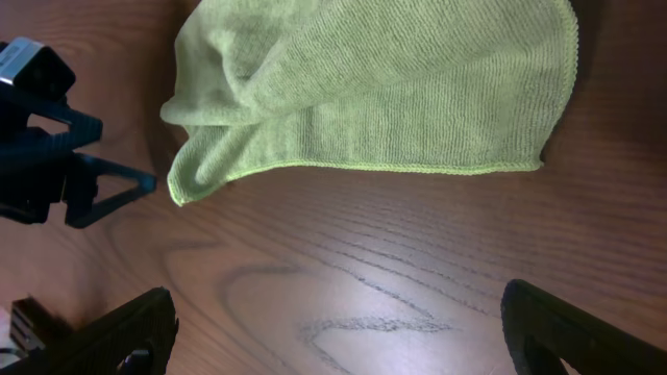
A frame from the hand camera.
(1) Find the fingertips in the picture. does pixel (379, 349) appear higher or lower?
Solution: lower
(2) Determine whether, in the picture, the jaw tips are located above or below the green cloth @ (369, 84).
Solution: below
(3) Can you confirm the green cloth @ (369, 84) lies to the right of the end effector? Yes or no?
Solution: yes
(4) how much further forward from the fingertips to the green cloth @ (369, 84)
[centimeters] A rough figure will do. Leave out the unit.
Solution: 14
